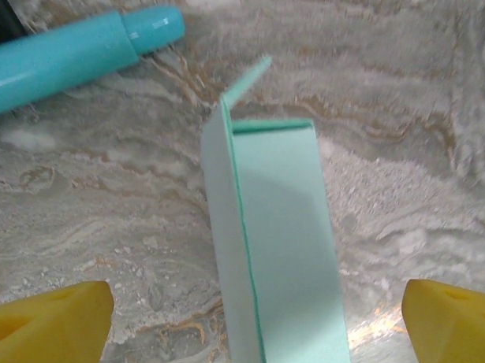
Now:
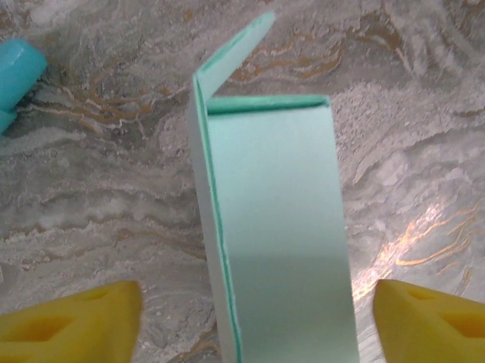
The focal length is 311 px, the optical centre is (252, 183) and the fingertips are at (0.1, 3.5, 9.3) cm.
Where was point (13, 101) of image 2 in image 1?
[146, 51]
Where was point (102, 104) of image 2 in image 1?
[207, 84]
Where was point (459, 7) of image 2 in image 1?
out of view
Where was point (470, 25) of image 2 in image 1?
out of view
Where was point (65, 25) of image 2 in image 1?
[207, 14]
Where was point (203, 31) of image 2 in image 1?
[310, 67]
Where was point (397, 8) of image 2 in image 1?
[460, 118]
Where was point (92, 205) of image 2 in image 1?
[158, 158]
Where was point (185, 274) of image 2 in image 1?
[206, 252]
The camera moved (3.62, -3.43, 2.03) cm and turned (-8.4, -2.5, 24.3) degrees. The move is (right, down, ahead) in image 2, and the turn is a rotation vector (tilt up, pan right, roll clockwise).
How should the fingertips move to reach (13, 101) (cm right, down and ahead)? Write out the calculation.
Same point in image 1: (146, 51)
Lens distortion: small
Corrected for the turn = (146, 51) rotated by (8.4, 2.5, -24.3) degrees = (98, 55)
Disparity in x = 98 - 13 = 85 px
Pixels from centre = 98 - 252 = -154 px
Depth = (focal length * move right - pixels from centre * move ahead) / disparity = (311 * 3.62 - (-154) * 2.03) / 85 = (1125.82 - (-312.62)) / 85 = 1438.44 / 85 = 16.9 cm
Right of the camera ~ -13.2 cm
Down from the camera ~ -4.5 cm
Offset = (right, down, depth) - fingertips = (-13.2, -4.5, 16.9) - (0.1, 3.5, 9.3) = (-13.3, -8.0, 7.6) cm
Is that point where the fingertips would close? no
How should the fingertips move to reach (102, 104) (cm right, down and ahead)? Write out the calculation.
Same point in image 1: (207, 84)
Lens distortion: small
Corrected for the turn = (207, 84) rotated by (8.4, 2.5, -24.3) degrees = (170, 60)
Disparity in x = 170 - 102 = 68 px
Pixels from centre = 170 - 252 = -82 px
Depth = (focal length * move right - pixels from centre * move ahead) / disparity = (311 * 3.62 - (-82) * 2.03) / 68 = (1125.82 - (-166.46)) / 68 = 1292.28 / 68 = 19.0 cm
Right of the camera = (x - centre x) * depth / focal length = (102 - 252) * 19.0 / 311 = -9.2 cm
Down from the camera = (y - centre y) * depth / focal length = (104 - 183) * 19.0 / 311 = -4.8 cm
Offset = (right, down, depth) - fingertips = (-9.2, -4.8, 19.0) - (0.1, 3.5, 9.3) = (-9.3, -8.3, 9.7) cm
Is that point where the fingertips would close? no
